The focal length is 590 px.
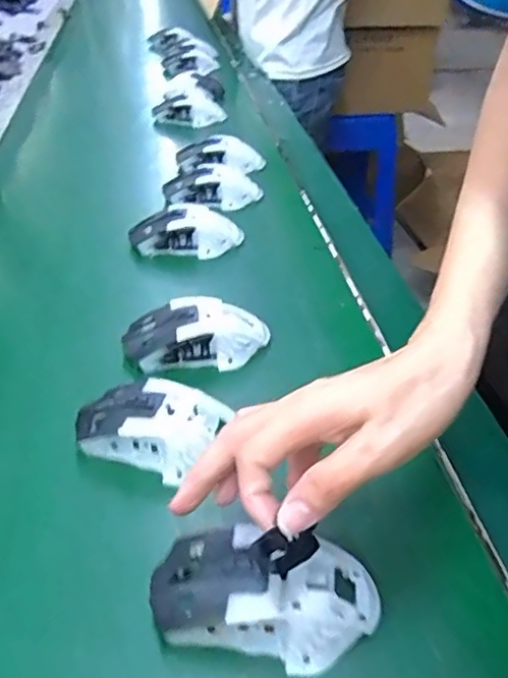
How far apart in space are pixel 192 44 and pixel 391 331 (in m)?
0.944

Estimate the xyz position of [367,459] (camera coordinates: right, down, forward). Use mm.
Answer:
(49, 53, 257)

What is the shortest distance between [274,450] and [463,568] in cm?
16.8

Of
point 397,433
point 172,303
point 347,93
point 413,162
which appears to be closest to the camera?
point 397,433

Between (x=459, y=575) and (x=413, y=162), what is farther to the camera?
(x=413, y=162)

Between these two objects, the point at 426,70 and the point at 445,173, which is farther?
the point at 445,173

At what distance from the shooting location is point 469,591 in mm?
343

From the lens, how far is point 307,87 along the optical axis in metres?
1.179

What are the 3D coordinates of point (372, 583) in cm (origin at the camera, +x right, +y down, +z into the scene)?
(6.3, 13.0, 31.4)

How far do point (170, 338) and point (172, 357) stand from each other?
17mm

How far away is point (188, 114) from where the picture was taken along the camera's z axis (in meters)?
0.922

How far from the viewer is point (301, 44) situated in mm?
1126

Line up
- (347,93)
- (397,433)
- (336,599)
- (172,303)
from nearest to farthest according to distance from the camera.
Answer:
(397,433) < (336,599) < (172,303) < (347,93)

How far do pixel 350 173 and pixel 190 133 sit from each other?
0.910 metres

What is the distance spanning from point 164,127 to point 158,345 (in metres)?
0.585

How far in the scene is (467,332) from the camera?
0.284 meters

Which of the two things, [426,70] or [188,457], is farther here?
[426,70]

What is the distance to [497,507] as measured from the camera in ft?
1.214

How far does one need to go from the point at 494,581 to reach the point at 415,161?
2408 millimetres

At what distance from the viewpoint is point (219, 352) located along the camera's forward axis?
1.518ft

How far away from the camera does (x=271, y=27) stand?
1.125m

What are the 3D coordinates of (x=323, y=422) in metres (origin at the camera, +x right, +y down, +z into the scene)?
(0.032, 0.039, 0.273)

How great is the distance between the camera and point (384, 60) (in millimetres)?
1481
